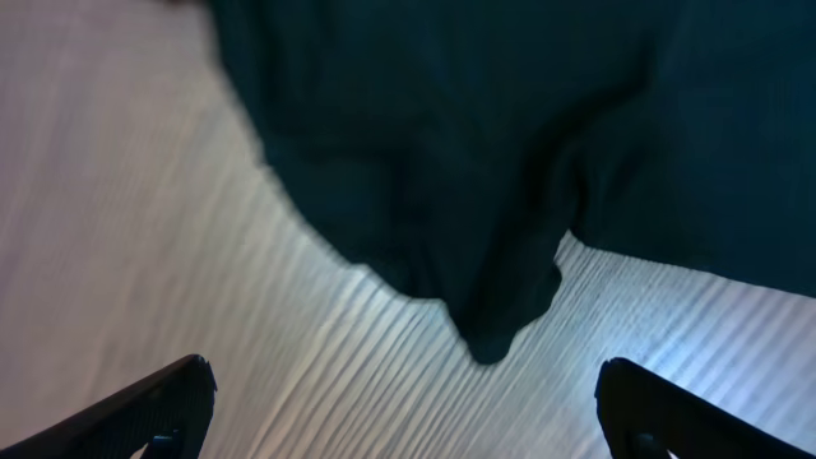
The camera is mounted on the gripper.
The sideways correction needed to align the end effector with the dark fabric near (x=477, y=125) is 37 millimetres right.
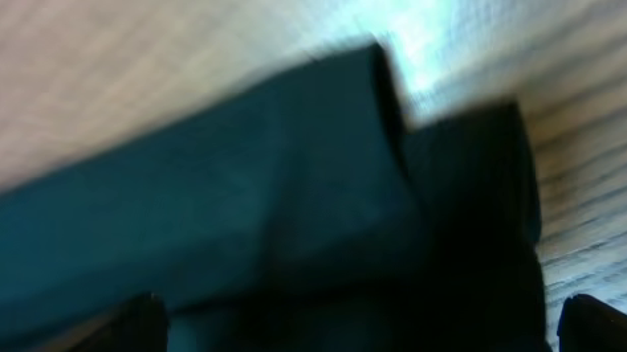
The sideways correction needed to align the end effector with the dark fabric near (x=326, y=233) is 11 millimetres left.
